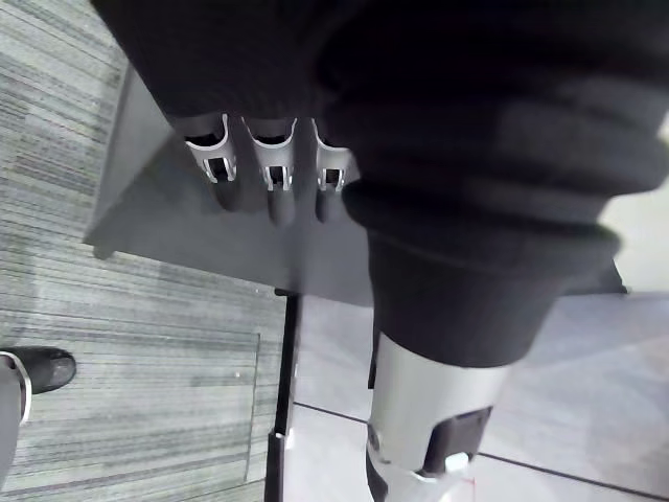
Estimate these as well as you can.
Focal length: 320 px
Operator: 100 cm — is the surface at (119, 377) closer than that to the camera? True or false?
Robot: True.
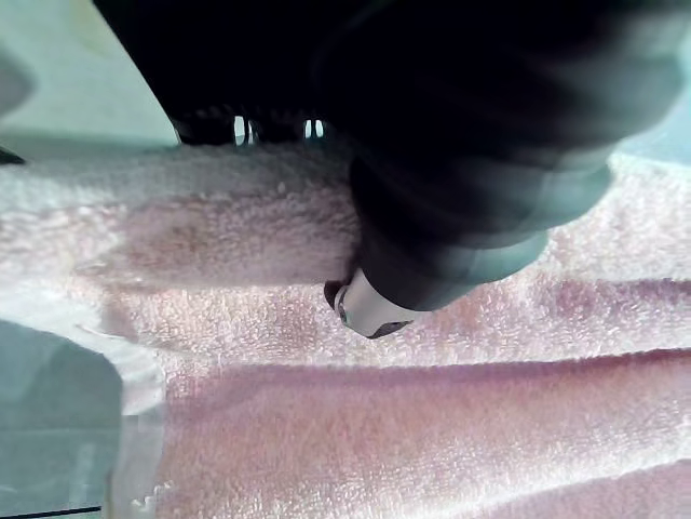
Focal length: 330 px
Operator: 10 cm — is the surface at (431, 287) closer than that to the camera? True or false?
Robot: True.
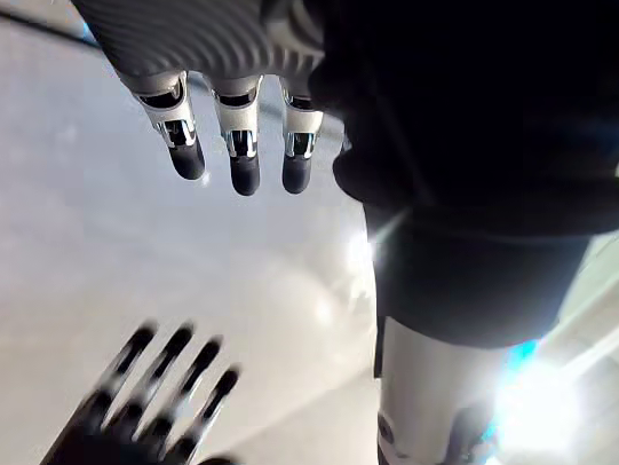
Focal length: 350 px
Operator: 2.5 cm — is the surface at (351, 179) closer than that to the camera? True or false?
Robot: False.
